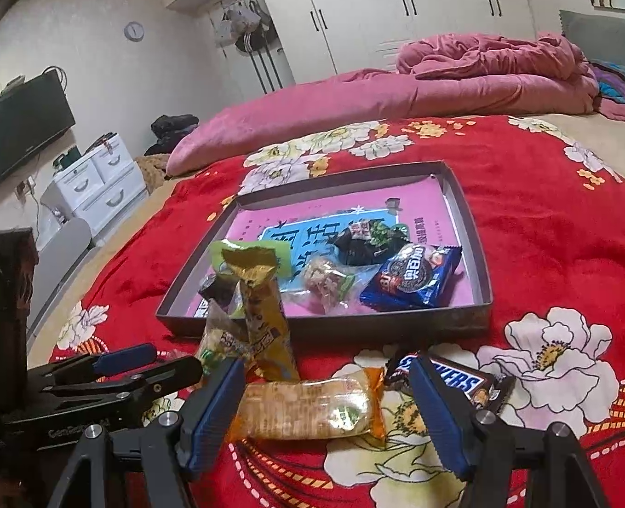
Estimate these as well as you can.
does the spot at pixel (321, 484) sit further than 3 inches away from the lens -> Yes
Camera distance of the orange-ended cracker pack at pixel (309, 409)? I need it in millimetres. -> 146 millimetres
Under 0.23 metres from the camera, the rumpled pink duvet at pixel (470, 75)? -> No
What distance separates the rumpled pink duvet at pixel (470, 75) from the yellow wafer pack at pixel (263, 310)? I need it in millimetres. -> 765 millimetres
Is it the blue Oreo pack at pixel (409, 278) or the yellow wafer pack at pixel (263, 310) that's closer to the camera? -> The yellow wafer pack
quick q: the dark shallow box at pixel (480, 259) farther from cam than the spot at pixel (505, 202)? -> No
